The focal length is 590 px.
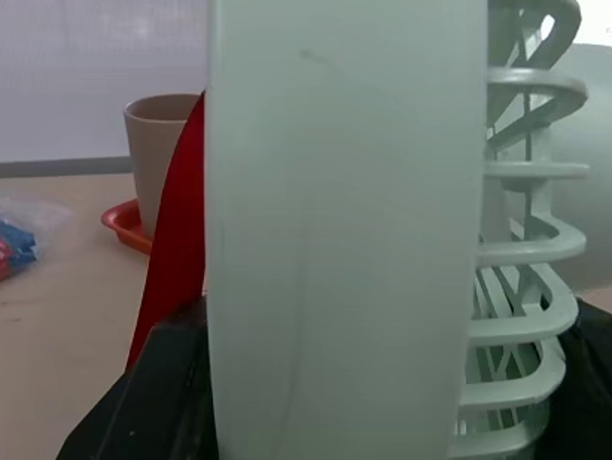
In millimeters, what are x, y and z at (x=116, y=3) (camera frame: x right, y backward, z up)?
(-185, -597, 222)

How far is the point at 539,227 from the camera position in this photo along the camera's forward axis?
2.83 inches

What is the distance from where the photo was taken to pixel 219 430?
6.1 cm

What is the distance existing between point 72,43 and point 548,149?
0.610 meters

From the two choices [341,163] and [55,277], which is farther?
[55,277]

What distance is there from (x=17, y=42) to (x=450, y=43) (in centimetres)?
63.3

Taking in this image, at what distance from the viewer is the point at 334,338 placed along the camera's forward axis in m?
0.056

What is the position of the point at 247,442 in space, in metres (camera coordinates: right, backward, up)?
(-0.006, -0.060, -0.022)

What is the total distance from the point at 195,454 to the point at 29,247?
42.7cm

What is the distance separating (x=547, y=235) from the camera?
7.2 cm

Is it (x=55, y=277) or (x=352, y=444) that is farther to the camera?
(x=55, y=277)

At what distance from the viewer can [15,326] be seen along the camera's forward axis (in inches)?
14.85

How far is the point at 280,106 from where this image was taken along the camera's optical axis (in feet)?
0.185

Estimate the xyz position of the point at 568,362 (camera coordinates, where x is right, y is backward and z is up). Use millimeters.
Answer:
(32, -69, -16)

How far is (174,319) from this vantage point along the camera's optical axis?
7.7 centimetres

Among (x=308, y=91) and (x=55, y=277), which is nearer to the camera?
(x=308, y=91)

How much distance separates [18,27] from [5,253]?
10.90 inches

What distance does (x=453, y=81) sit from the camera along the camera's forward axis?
0.182ft

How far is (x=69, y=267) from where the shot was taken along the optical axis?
44.7 centimetres
